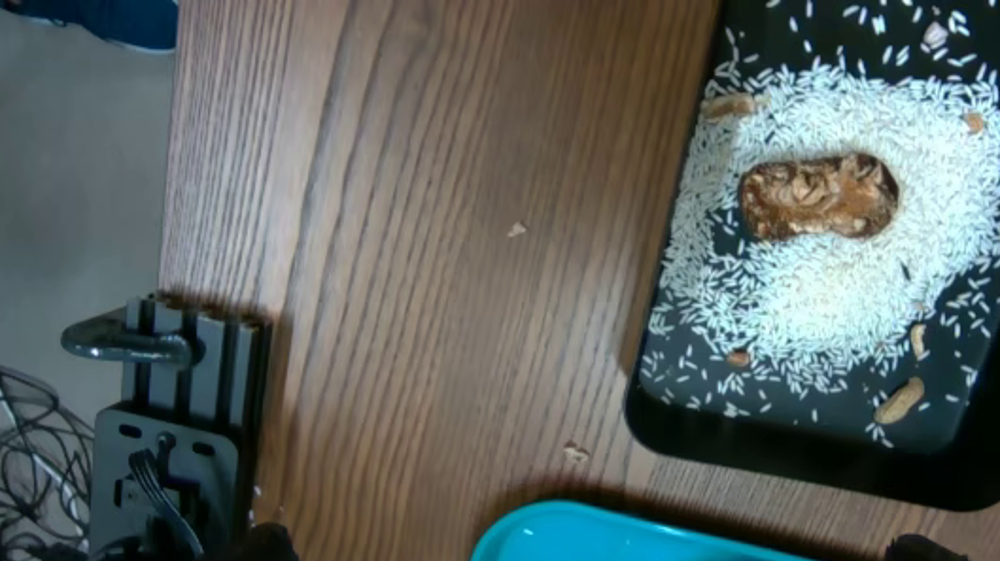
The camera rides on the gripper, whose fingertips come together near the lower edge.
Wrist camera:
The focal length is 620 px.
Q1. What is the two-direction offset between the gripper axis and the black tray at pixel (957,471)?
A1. 18.4 cm to the right, 12.1 cm down.

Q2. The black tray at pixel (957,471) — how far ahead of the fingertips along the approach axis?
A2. 17.6 cm.

